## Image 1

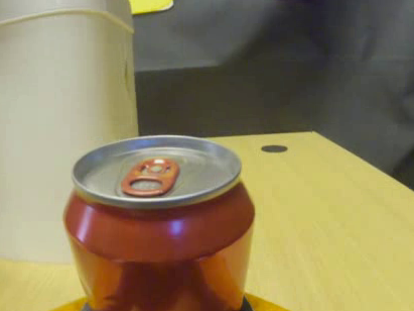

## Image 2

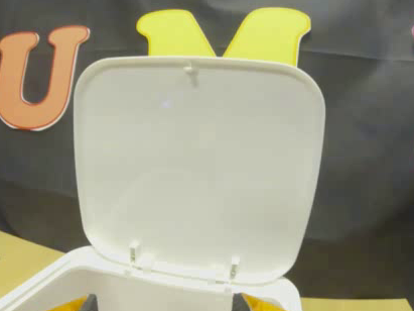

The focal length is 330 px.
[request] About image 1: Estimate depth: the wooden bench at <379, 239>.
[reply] Around 0.296 m
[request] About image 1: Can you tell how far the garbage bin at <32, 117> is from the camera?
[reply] Around 0.244 m
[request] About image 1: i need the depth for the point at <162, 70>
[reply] Around 0.745 m
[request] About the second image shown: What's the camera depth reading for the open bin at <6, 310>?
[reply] Around 0.179 m
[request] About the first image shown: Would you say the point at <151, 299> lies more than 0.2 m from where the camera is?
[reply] Nope
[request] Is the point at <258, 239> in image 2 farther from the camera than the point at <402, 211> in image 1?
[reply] Nope
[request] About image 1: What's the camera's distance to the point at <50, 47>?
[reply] Around 0.225 m
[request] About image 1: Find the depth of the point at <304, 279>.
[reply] Around 0.251 m
